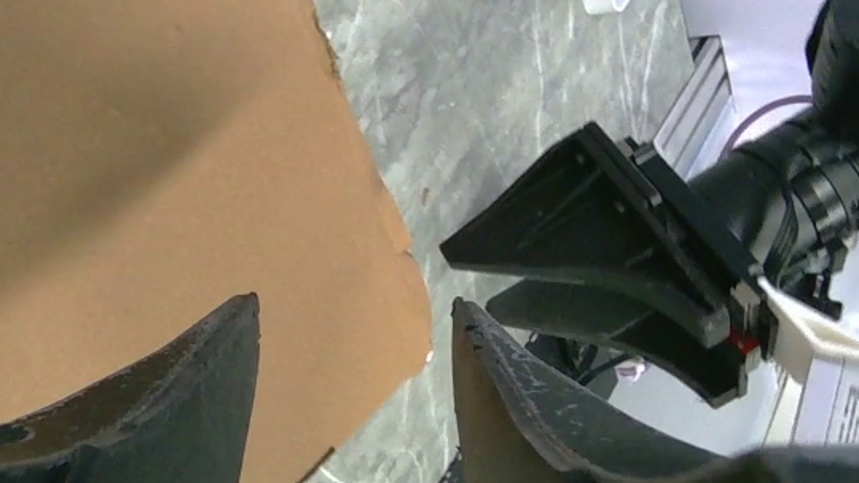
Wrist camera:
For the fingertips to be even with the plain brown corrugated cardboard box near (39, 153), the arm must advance 4 centimetres.
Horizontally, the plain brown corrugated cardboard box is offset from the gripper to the left.
